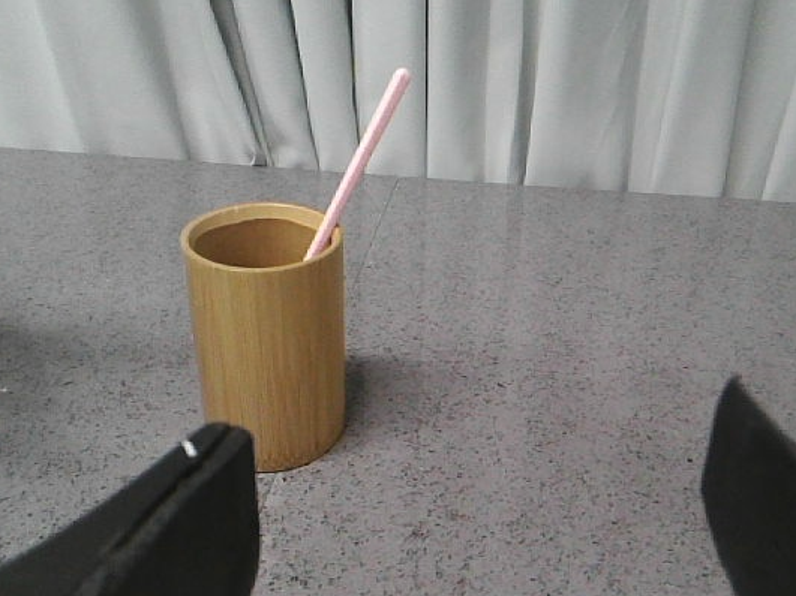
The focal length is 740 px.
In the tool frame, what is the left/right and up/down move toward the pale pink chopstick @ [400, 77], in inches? 1.4 inches to the left and 1.2 inches up to line up with the pale pink chopstick.
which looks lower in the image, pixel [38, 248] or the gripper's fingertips The gripper's fingertips are lower in the image.
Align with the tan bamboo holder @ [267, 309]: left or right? For the tan bamboo holder, it's left.
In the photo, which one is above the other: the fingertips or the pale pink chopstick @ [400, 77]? In the photo, the pale pink chopstick @ [400, 77] is above the fingertips.
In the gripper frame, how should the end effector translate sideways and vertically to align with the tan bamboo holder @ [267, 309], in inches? To center the tan bamboo holder @ [267, 309] on the tool axis, the gripper moves 4.0 inches to the left and 3.0 inches down.
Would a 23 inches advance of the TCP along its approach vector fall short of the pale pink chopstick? no
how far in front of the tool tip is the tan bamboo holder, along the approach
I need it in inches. 9.4 inches forward.
